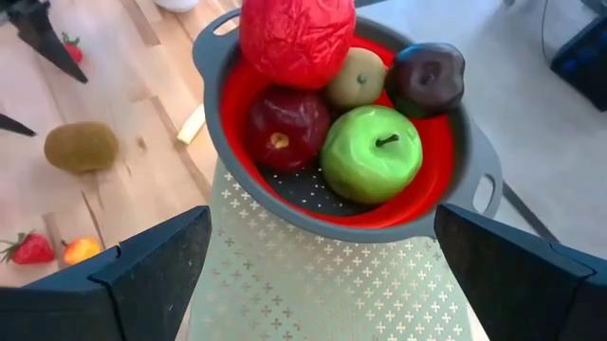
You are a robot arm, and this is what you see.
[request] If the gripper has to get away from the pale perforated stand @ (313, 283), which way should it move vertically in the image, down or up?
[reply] up
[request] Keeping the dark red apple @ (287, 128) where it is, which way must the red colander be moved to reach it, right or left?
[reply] left
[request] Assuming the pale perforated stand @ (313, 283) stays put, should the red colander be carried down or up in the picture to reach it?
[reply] down
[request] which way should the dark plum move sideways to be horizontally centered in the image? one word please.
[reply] left
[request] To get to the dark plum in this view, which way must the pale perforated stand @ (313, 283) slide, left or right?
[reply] right
